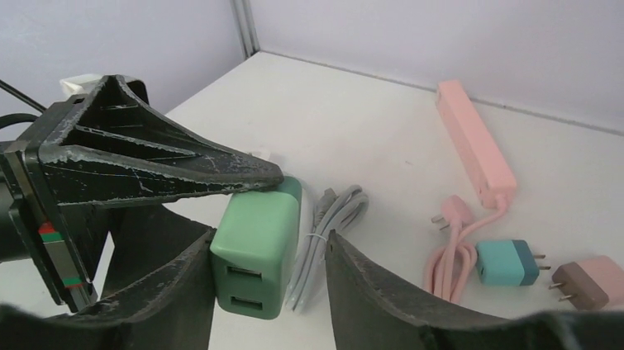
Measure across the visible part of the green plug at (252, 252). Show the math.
Real size ~ 4.6 cm
Edge pixels: (240, 313), (264, 192)
Size in the image = sqrt((264 - 240)**2 + (313 - 192)**2) = 123 px
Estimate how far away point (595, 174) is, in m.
0.423
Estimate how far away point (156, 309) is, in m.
0.073
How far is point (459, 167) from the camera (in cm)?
46.8
